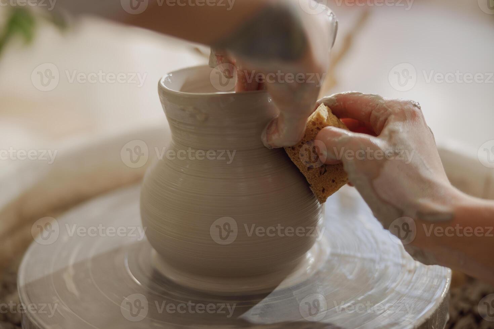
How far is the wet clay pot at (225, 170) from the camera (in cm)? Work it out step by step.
Edges: (208, 65), (209, 291)
True size ~ 14.2 cm
Size in pixels = sqrt((209 - 208)**2 + (291 - 65)**2) = 226 px
Focal length ~ 1060 px
Depth = focal length * true size / size in pixels = 1060 * 14.2 / 226 = 66.6 cm
